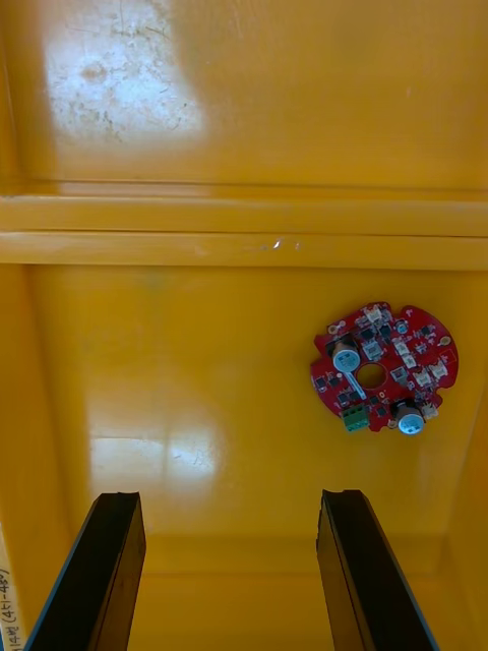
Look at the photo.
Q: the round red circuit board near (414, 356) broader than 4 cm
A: yes
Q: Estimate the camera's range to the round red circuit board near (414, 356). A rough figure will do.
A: 25 cm
